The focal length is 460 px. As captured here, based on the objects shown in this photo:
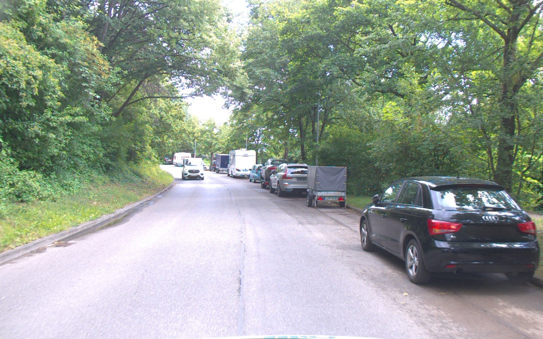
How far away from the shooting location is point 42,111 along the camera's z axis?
12.4m

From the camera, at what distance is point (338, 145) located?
23.4 metres

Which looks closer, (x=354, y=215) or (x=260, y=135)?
(x=354, y=215)

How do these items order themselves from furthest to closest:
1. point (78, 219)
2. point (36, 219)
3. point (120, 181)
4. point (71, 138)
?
1. point (120, 181)
2. point (71, 138)
3. point (78, 219)
4. point (36, 219)

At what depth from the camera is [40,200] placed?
11.5 m

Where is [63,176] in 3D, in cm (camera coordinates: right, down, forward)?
(-661, 30, 1423)

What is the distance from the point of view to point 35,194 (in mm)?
10166

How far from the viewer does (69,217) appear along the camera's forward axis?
10.8 m

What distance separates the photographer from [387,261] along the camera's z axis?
25.4 ft

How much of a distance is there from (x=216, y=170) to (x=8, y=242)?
188ft

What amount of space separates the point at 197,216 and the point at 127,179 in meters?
10.7

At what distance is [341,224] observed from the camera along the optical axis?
12.6 meters

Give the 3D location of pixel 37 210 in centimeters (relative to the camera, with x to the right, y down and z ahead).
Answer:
(-530, 93, 1016)

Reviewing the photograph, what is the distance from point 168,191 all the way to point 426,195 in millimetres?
20672

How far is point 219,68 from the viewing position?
20987mm

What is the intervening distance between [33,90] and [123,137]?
12794mm

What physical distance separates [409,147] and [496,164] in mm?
4909

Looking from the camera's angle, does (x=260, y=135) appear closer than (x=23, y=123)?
No

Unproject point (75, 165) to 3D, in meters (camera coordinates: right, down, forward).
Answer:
(-7.34, -0.04, 16.68)

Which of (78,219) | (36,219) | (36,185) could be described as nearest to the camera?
(36,219)

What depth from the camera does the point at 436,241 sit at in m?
5.97

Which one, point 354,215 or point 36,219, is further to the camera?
point 354,215

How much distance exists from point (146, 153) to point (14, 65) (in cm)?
2175
